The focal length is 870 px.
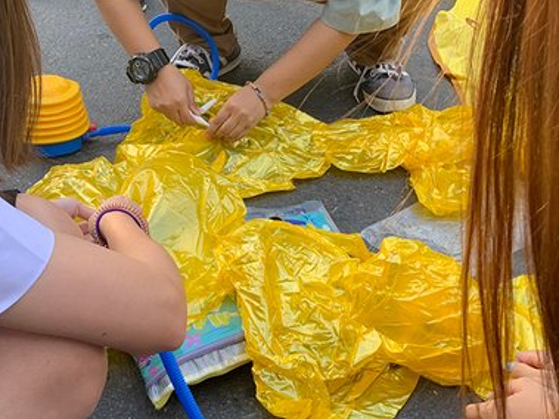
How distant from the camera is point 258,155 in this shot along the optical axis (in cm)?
160

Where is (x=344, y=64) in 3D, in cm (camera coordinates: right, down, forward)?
(14, -32, 192)

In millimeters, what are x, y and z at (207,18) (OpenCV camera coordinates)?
(-149, -392, 1784)

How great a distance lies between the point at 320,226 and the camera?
146 centimetres

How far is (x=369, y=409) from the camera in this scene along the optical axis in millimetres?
1186

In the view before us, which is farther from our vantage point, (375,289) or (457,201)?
(457,201)

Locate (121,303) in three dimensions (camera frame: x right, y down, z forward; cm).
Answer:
(-16, 10, 89)

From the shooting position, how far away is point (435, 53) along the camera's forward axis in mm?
1918

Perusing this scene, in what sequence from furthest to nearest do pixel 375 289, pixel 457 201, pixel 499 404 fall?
pixel 457 201 → pixel 375 289 → pixel 499 404

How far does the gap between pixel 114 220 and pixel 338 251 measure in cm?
41

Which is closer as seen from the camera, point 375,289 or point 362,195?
point 375,289

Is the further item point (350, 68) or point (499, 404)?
point (350, 68)

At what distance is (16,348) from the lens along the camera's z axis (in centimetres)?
89

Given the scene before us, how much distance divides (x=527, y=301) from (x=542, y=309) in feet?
2.08

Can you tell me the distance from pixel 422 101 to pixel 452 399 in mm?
763

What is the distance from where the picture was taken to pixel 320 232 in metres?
1.35

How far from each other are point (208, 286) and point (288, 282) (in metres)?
0.12

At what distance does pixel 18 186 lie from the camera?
157cm

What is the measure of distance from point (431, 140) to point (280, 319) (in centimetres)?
52

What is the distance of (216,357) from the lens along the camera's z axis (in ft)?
4.00

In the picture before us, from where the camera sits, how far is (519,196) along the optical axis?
27.7 inches

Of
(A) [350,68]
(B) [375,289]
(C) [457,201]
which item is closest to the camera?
(B) [375,289]

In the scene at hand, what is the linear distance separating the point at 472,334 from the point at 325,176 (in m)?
0.51
